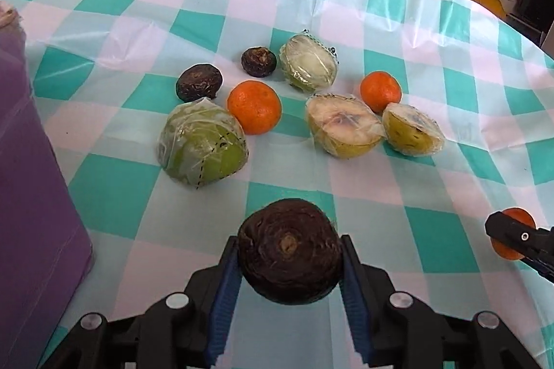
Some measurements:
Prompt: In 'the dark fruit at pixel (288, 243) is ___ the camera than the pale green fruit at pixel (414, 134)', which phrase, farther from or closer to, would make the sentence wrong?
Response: Farther from.

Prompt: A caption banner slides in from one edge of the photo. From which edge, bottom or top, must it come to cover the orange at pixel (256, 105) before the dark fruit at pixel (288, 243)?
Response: Top.

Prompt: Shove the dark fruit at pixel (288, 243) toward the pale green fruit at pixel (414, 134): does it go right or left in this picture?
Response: Right.

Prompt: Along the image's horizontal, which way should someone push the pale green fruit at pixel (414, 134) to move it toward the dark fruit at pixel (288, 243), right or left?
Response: Left.

